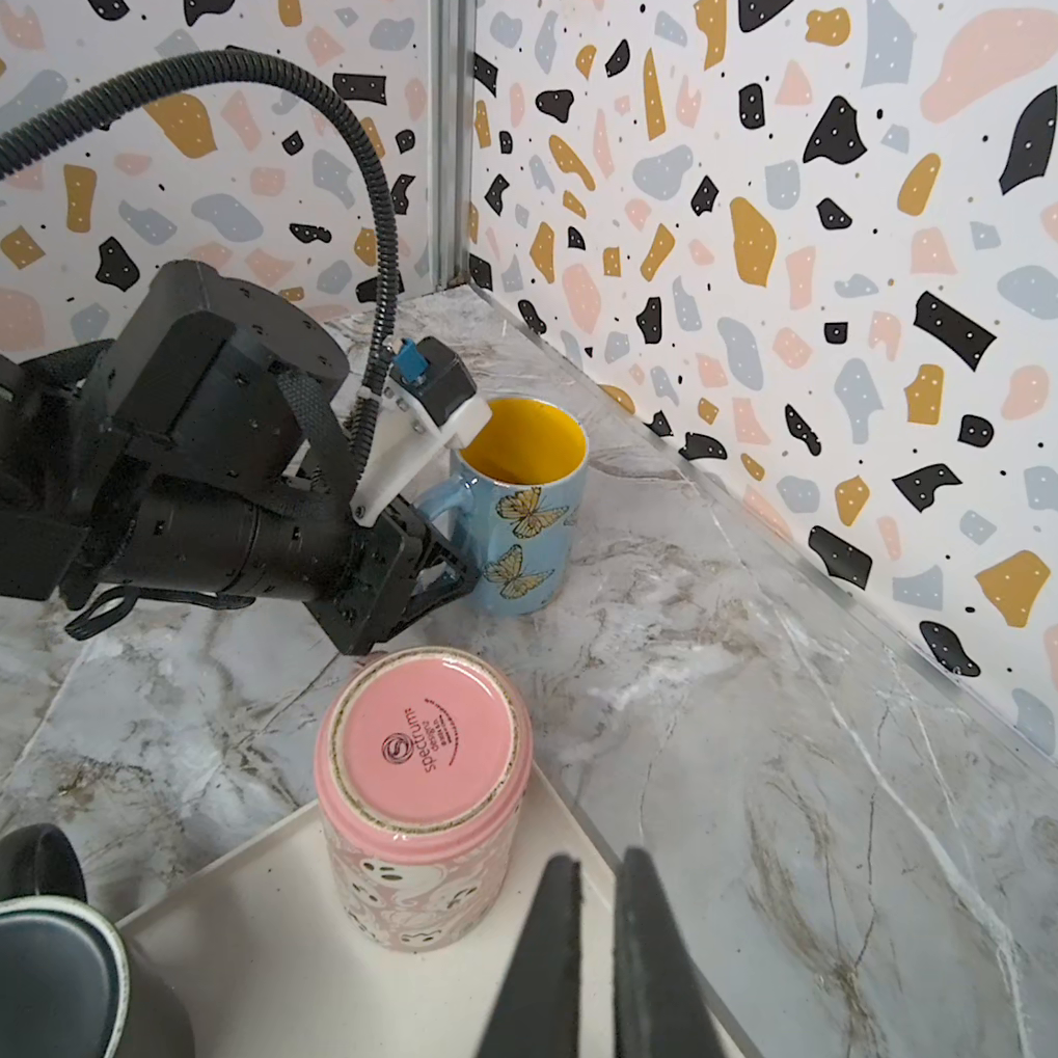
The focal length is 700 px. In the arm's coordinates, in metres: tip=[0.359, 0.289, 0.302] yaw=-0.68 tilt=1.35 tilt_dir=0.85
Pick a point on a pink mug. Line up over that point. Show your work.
Pink mug: at (421, 789)
Going straight down, the gripper lands: below the image
Error right in the image: about -0.039 m
Error up in the image: about 0.098 m
Image right, in the arm's axes = (cos(yaw), sin(yaw)) = (cos(-0.68), sin(-0.68)) = (0.778, -0.629)
Image up, in the arm's axes = (-sin(yaw), cos(yaw)) = (0.629, 0.778)
Move = error right * image right + error up * image up = -0.039 * (0.778, -0.629) + 0.098 * (0.629, 0.778) = (0.031, 0.101) m
New position = tip + move = (0.359, 0.289) + (0.031, 0.101) = (0.390, 0.390) m
Length of the move = sqrt(0.031^2 + 0.101^2) = 0.106 m
Lined up already (within 0.02 m)? 0.106 >= 0.02, so no
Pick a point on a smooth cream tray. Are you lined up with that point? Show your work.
Smooth cream tray: at (286, 974)
Going straight down, the gripper lands: below the image
Error right in the image: about -0.095 m
Error up in the image: about 0.073 m
Image right, in the arm's axes = (cos(yaw), sin(yaw)) = (cos(-0.68), sin(-0.68)) = (0.778, -0.629)
Image up, in the arm's axes = (-sin(yaw), cos(yaw)) = (0.629, 0.778)
Move = error right * image right + error up * image up = -0.095 * (0.778, -0.629) + 0.073 * (0.629, 0.778) = (-0.028, 0.117) m
New position = tip + move = (0.359, 0.289) + (-0.028, 0.117) = (0.331, 0.406) m
Length of the move = sqrt((-0.028)^2 + 0.117^2) = 0.120 m
Lined up (within 0.02 m)? 0.120 >= 0.02, so no
